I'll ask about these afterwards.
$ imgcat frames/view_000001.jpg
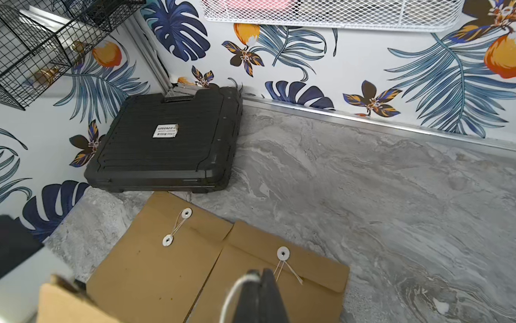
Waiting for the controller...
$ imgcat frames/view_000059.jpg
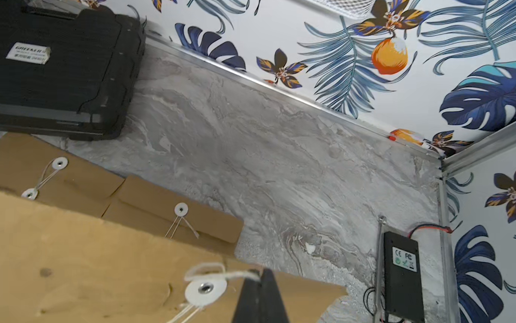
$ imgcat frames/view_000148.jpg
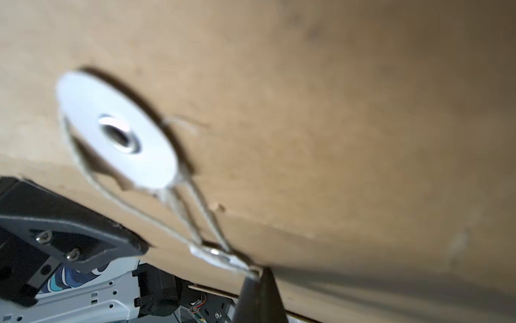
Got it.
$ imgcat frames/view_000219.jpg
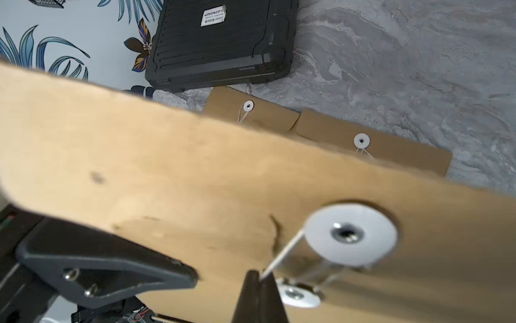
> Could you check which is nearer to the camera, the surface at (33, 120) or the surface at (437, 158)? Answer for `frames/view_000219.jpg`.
the surface at (33, 120)
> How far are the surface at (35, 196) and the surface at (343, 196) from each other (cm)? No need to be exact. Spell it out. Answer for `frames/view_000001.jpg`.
seventy-five centimetres
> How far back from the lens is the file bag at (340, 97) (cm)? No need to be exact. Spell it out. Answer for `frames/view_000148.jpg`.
three centimetres
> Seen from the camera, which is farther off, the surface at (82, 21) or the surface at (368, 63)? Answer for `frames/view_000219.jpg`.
the surface at (82, 21)
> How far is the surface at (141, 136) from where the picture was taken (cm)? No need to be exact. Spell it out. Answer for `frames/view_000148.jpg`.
four centimetres
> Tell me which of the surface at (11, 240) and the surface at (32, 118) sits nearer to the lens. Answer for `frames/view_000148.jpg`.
the surface at (32, 118)
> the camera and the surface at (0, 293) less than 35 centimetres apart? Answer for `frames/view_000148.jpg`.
yes
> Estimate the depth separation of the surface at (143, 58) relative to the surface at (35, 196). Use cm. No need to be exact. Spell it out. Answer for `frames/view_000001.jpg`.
seventeen centimetres
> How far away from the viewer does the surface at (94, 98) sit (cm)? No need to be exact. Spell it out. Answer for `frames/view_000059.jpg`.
forty-six centimetres
